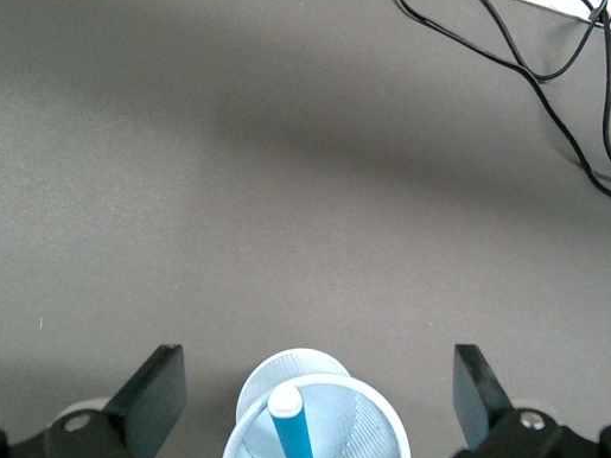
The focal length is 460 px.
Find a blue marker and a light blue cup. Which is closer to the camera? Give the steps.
Blue marker: at (285, 401), depth ≈ 19.5 cm
Light blue cup: at (358, 440), depth ≈ 28.6 cm
Depths: 19.5 < 28.6
Closer to the camera: blue marker
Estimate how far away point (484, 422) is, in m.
0.114
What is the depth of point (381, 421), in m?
0.237
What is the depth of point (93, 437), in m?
0.100
